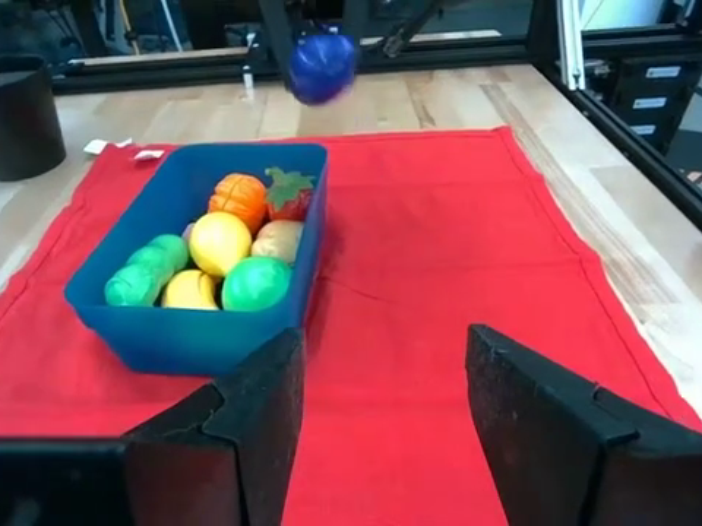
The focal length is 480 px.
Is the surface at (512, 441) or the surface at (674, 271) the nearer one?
the surface at (512, 441)
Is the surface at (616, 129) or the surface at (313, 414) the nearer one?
the surface at (313, 414)
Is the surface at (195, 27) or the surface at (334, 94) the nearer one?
the surface at (334, 94)
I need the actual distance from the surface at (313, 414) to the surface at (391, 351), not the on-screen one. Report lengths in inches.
about 2.5 inches
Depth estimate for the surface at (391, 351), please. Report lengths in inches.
about 11.3 inches
